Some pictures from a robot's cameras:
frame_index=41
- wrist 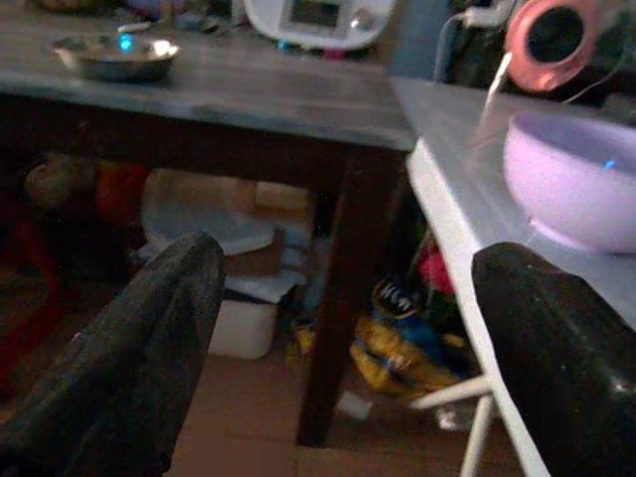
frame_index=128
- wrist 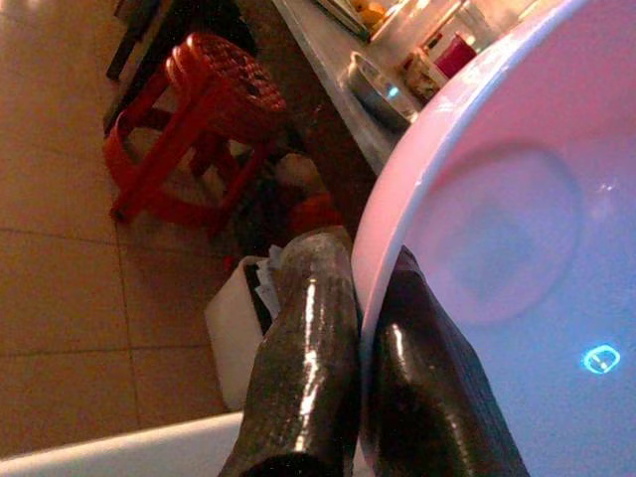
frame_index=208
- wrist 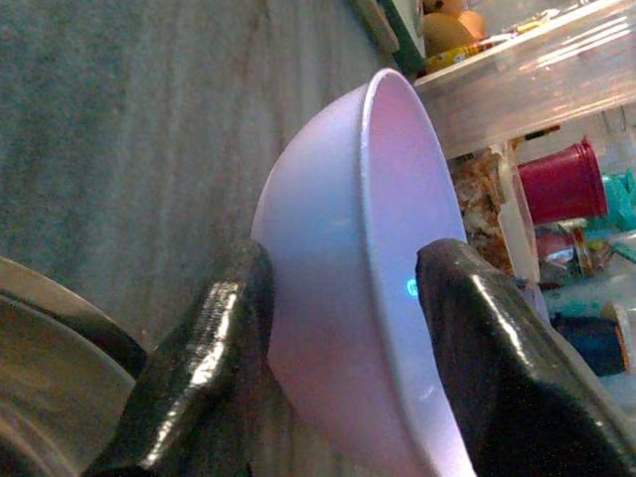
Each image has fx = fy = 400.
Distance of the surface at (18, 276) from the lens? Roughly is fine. About 8 centimetres.
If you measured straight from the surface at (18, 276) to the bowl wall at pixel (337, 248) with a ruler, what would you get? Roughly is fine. About 7 centimetres.
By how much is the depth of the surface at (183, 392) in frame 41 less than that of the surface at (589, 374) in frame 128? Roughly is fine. 7 centimetres.
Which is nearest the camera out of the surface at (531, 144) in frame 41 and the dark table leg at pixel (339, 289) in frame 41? The surface at (531, 144) in frame 41.
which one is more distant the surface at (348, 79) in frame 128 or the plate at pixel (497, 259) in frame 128 The surface at (348, 79) in frame 128.
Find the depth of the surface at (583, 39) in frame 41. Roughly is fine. About 60 centimetres.
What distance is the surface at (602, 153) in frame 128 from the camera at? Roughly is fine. About 13 centimetres.
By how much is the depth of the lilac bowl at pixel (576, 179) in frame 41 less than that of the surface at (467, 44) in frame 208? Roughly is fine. 21 centimetres.
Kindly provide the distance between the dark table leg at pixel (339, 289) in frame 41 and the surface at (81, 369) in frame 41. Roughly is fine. About 52 centimetres.
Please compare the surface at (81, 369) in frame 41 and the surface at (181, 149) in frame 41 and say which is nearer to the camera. The surface at (81, 369) in frame 41.
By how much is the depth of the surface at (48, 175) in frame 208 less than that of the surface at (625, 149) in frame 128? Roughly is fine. 3 centimetres.
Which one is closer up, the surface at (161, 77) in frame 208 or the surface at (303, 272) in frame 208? The surface at (303, 272) in frame 208.
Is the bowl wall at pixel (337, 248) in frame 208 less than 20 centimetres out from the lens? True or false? True.
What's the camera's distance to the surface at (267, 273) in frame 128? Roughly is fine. About 90 centimetres.
